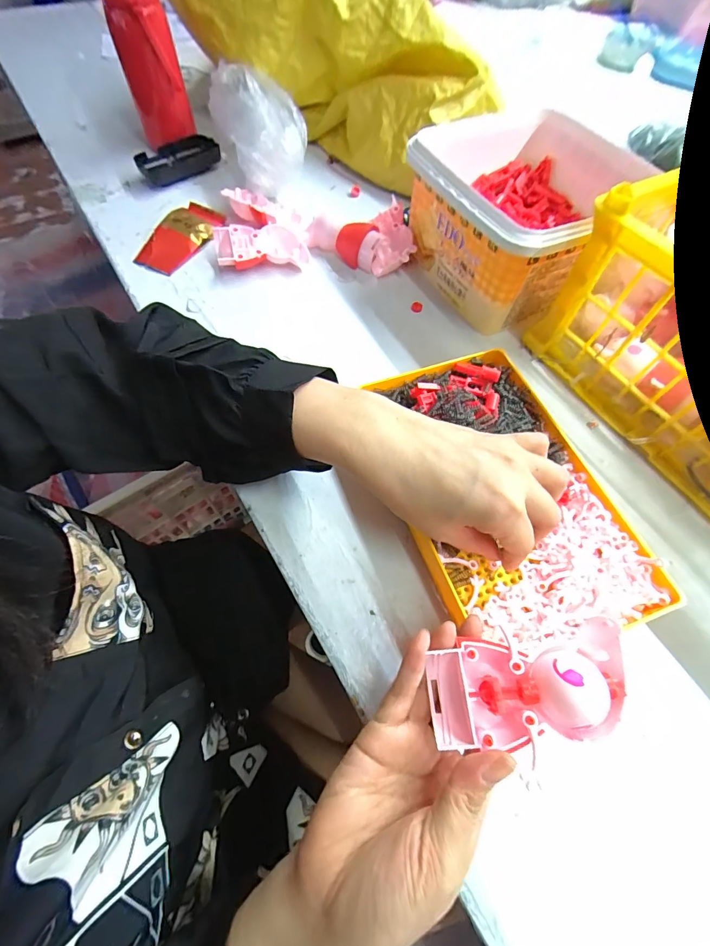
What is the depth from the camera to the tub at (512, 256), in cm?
42.4
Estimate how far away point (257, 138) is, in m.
0.457
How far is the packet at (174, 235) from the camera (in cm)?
46.3
